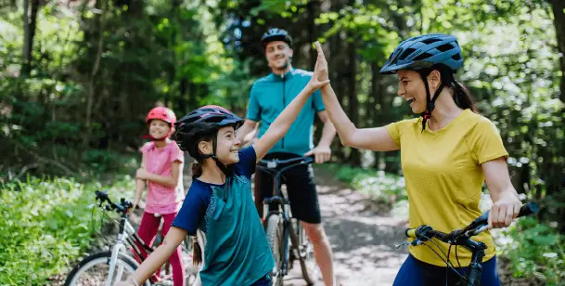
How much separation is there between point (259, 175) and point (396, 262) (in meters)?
3.41

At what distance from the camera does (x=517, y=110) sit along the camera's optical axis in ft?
27.0

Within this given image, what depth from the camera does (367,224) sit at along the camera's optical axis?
1005 cm

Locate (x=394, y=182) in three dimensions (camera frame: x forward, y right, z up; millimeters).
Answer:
(13602, 3066, -1077)

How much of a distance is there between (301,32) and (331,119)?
804 inches

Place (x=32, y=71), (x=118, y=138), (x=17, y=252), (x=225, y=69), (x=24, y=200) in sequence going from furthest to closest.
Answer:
(x=225, y=69) → (x=118, y=138) → (x=32, y=71) → (x=24, y=200) → (x=17, y=252)

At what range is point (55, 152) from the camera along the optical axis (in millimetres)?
11547

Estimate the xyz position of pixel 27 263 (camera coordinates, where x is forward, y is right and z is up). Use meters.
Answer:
(5.22, -2.68, -1.26)

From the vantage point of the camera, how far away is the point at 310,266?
559cm

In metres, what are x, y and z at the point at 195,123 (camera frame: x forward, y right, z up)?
(2.80, -0.49, 0.11)

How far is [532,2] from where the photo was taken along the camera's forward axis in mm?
7566

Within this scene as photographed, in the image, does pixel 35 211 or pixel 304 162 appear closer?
pixel 304 162

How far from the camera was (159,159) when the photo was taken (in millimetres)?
4652

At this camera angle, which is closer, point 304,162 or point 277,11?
point 304,162

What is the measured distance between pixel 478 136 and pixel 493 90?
7295mm

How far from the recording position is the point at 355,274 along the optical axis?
21.4 feet

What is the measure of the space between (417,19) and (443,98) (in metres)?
9.79

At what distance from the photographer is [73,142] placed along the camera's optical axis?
13.1 meters

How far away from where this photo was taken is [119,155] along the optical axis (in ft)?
56.2

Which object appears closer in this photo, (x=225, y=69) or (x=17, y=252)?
(x=17, y=252)

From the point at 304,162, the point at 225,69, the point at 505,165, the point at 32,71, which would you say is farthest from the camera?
the point at 225,69

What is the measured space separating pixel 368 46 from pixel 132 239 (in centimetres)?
1110

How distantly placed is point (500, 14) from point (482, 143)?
7000 mm
